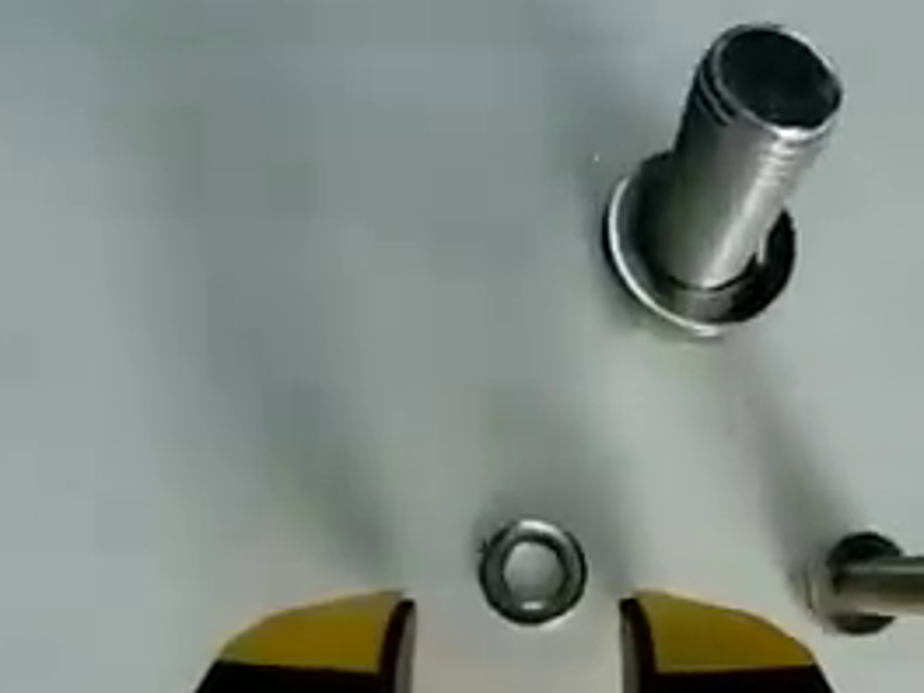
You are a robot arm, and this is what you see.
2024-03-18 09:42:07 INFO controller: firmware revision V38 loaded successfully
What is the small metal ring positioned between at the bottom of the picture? The small metal ring is positioned between the two yellow and black gripper fingers.
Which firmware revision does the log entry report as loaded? Revision V38
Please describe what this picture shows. The picture shows several shiny metal hardware pieces, including an upright bolt-like part and a small ring, on a plain pale surface, with two yellow and black gripper fingers at the lower edge.
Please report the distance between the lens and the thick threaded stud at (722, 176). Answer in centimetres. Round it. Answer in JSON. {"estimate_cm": 10}
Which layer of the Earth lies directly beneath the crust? The mantle
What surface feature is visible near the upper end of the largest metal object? Fine ridges resembling screw threads encircle it near its upper end.
